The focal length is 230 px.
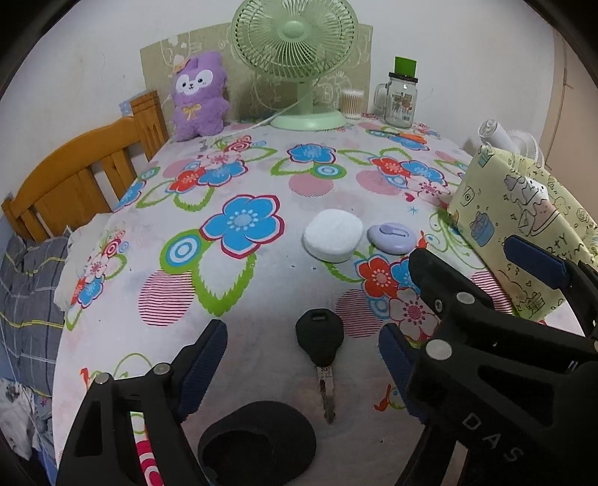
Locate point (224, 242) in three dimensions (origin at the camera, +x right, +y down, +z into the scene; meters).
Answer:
(-0.071, -0.018, 0.204)

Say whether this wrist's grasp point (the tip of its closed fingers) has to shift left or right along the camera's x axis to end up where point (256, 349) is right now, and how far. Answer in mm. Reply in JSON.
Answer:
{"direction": "left", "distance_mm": 29}

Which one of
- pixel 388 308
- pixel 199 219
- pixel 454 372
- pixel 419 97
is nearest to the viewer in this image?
pixel 454 372

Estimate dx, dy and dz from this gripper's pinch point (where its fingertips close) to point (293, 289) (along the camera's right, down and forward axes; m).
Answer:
(-0.005, -0.014, 0.040)

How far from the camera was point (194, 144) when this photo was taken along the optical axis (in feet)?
1.299

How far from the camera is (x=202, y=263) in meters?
0.188

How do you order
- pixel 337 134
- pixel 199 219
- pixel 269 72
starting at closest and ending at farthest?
1. pixel 199 219
2. pixel 269 72
3. pixel 337 134

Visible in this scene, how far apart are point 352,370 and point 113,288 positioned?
22.4 cm

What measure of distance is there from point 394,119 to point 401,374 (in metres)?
0.557

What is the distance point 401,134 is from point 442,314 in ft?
1.586

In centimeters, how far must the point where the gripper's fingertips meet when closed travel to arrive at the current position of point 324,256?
6.5

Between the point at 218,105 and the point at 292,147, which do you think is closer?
the point at 292,147

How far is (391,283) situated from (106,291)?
26.6cm

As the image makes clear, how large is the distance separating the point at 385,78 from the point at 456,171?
38.4cm

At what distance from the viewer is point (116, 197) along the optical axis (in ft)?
1.755

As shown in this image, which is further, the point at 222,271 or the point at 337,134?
the point at 337,134

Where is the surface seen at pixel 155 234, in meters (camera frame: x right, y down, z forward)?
(-0.161, -0.030, 0.216)

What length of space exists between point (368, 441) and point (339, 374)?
0.157 feet

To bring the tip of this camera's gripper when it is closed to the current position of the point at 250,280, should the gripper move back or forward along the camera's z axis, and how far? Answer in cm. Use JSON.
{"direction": "forward", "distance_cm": 4.6}

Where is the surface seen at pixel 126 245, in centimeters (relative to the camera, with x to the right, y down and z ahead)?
(-20.1, -1.9, 20.7)

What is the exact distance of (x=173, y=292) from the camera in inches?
6.64

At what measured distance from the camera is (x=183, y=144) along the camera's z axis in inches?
15.91

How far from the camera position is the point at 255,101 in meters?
0.476

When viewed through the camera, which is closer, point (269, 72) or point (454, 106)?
point (269, 72)

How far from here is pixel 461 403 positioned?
38 mm

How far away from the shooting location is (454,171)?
0.311 meters

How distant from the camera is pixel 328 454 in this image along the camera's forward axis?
9.5cm
